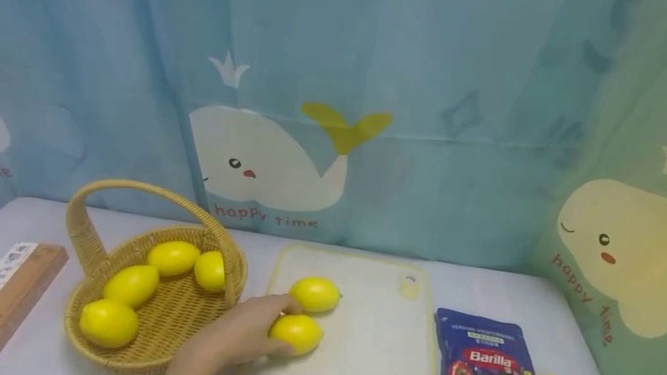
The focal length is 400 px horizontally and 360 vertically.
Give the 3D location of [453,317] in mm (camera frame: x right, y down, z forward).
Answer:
(186, 225, 618)

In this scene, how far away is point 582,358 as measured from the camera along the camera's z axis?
597 millimetres

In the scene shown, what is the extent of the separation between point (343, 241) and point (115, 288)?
1.214ft

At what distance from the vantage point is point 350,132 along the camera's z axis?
0.526 metres

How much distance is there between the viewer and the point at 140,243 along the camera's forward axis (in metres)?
0.602

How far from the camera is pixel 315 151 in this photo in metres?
0.558

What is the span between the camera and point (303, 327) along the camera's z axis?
53.9 cm

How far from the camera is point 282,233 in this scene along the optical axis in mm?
730

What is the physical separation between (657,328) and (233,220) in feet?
2.121

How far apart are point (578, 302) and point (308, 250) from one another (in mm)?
481

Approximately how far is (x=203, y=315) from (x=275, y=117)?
32.8 cm

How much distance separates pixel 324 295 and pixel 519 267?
41.1 cm

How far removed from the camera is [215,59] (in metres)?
0.484

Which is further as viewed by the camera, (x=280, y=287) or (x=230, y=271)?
(x=280, y=287)

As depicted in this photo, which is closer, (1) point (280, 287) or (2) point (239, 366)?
(2) point (239, 366)

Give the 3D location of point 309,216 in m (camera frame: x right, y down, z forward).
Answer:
(-0.041, 0.055, 0.678)

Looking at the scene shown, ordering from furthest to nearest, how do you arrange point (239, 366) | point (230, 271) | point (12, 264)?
point (12, 264) > point (239, 366) > point (230, 271)

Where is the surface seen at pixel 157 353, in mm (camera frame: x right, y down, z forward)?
(-228, 239, 518)

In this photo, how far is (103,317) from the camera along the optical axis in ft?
1.594

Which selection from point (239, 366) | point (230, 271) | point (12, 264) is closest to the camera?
point (230, 271)

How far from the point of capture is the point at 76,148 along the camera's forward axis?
668 mm

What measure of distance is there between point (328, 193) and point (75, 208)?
335mm
